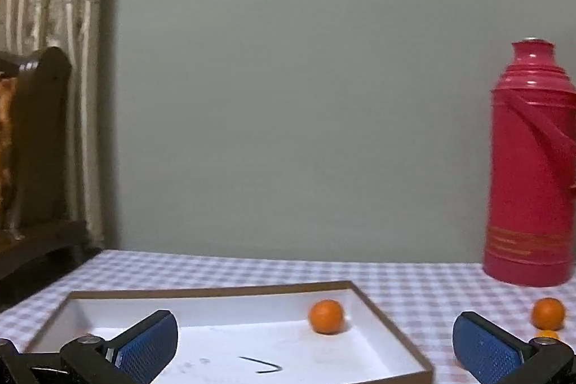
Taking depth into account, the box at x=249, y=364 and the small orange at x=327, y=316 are 10.3 cm apart.
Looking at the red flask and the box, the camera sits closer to the box.
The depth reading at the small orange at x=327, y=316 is 43.8 cm.
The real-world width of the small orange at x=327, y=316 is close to 3.7 cm.
